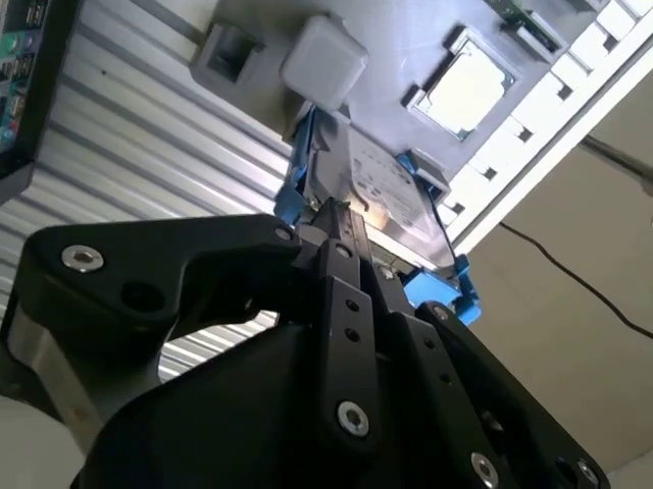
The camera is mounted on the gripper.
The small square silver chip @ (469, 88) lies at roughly 283 mm from the camera.
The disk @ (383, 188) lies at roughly 242 mm from the camera.
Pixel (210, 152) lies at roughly 326 mm from the camera.
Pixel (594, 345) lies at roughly 1622 mm from the camera.
